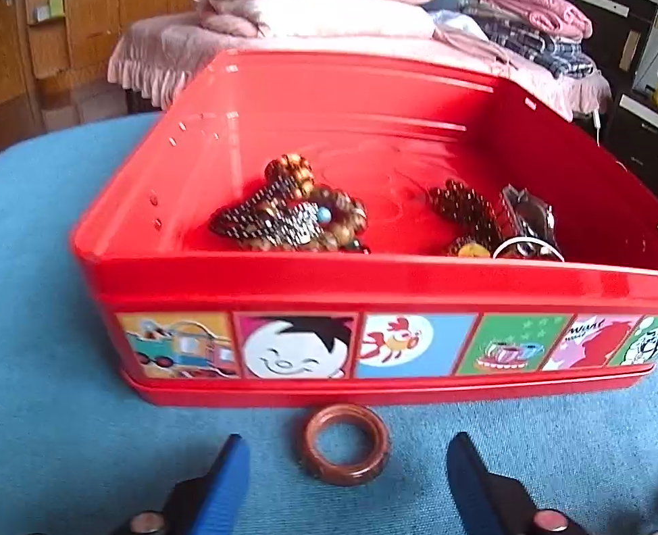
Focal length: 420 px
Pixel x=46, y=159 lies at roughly 291 millimeters from the camera.
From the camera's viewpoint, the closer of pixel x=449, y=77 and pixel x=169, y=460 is pixel x=169, y=460.
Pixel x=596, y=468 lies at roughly 118 millimeters from the camera.
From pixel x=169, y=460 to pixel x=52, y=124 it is 3225 millimeters.
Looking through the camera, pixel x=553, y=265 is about 98 millimeters away.
